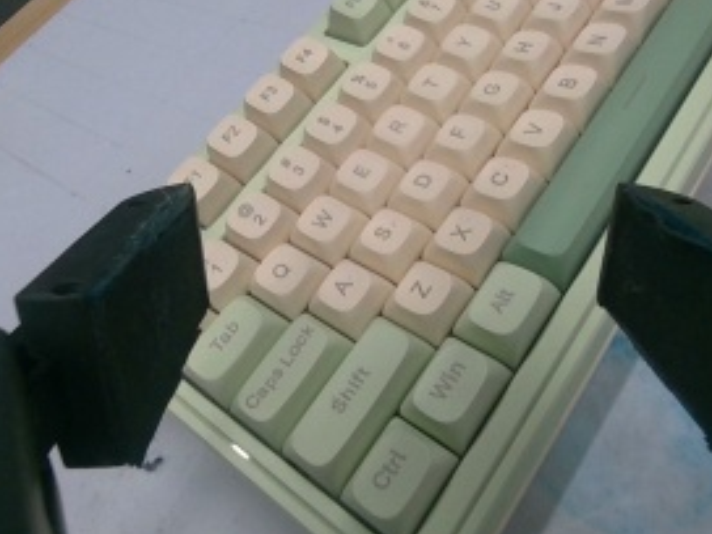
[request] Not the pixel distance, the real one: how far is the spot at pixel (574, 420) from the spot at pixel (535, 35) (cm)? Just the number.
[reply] 11.5
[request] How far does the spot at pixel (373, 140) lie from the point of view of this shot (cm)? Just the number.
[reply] 17.2
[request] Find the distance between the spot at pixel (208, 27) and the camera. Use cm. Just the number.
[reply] 29.6
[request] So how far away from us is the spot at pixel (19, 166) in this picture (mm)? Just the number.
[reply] 286
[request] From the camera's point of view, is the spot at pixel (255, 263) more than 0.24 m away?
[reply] no
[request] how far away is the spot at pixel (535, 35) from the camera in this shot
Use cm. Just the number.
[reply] 17.3
